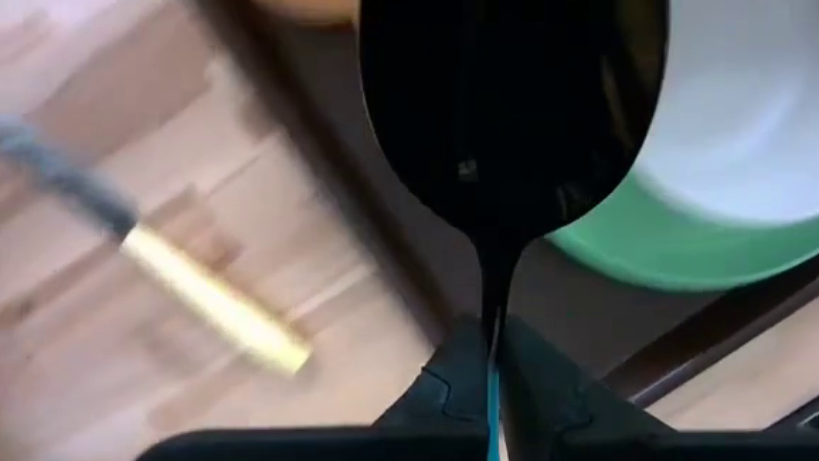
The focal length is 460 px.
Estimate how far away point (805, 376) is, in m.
0.298
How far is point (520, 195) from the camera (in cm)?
8.5
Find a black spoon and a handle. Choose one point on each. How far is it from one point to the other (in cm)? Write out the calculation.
Black spoon: at (512, 84), depth ≈ 7.8 cm
Handle: at (260, 334), depth ≈ 24.5 cm
Difference in the image plane ≈ 13.4 cm
Depth difference = 24.5 - 7.8 = 16.7 cm
Total distance = sqrt(difference in the image plane^2 + depth difference^2) = sqrt(13.4^2 + 16.7^2) = 21.4 cm
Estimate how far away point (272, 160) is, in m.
0.236
